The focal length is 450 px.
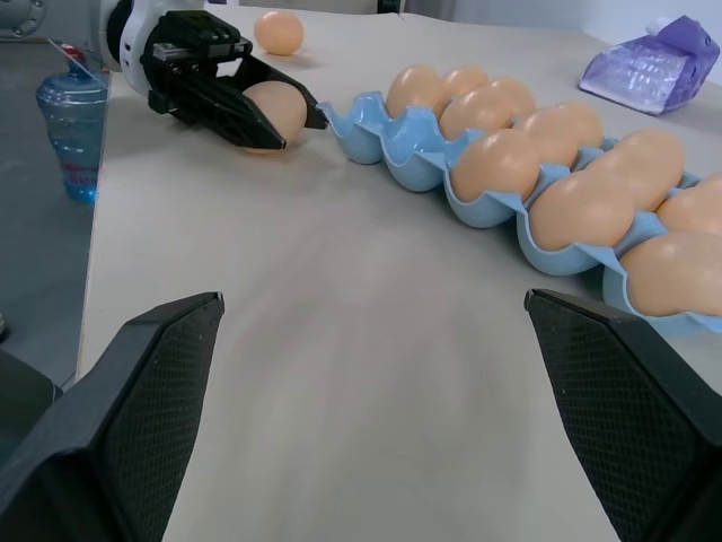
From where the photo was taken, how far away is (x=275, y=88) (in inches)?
10.98

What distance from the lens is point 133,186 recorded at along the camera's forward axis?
0.241 metres

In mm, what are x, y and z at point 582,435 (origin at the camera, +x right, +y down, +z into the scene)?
(42, 30, 80)

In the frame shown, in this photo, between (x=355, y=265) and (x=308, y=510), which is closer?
(x=308, y=510)

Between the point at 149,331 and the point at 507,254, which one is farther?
the point at 507,254

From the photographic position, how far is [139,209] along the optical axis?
0.226 meters

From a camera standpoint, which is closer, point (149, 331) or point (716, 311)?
point (149, 331)

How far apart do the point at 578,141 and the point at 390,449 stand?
0.210 meters

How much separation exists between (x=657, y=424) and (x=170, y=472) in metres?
0.075

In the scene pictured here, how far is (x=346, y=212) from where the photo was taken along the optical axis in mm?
249

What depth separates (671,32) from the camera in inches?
18.86

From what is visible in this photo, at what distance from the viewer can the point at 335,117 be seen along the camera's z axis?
11.18 inches

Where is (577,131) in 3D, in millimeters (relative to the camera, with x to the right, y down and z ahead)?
(131, -80, 260)

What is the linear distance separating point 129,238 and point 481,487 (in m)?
0.180

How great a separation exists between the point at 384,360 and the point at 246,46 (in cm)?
23.6

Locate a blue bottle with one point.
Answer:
(72,141)

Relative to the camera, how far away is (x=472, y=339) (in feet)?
0.608

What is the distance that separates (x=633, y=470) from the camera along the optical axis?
0.067 meters
